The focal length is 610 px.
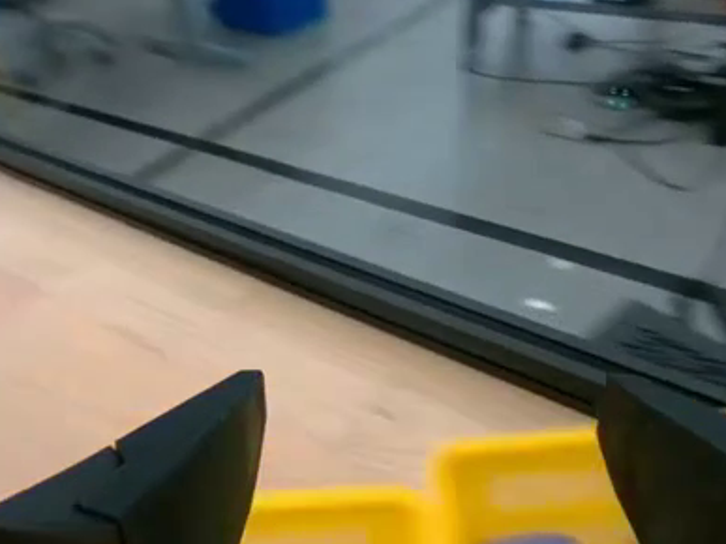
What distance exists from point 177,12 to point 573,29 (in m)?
1.96

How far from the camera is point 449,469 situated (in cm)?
15.8

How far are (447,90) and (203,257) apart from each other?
241.8cm

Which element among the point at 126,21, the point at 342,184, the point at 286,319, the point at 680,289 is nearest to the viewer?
the point at 286,319

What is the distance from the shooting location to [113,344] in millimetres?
287

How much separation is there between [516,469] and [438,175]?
77.09 inches

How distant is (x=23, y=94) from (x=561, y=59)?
2.57 metres

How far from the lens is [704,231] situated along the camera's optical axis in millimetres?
1700

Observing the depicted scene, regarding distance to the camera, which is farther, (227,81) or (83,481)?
(227,81)

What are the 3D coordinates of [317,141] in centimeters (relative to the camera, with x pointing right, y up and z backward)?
(-17.0, 49.6, -235.3)

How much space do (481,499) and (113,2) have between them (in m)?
4.05

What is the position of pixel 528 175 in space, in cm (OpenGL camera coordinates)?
(54.5, 31.7, -201.7)

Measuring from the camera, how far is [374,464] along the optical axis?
0.736 ft

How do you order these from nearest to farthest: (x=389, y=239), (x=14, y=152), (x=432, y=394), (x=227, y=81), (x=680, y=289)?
(x=432, y=394) < (x=14, y=152) < (x=680, y=289) < (x=389, y=239) < (x=227, y=81)

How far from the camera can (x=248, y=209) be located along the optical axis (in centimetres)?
202.6

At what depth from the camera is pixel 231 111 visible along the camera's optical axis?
2643 mm

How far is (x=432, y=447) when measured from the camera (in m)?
0.23

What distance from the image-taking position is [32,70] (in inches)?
128.08

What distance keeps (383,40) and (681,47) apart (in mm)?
1379

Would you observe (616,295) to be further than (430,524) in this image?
Yes

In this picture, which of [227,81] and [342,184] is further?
[227,81]

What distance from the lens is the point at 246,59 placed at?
3104mm

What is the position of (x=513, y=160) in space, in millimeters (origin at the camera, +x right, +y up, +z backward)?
(516, 382, -2102)
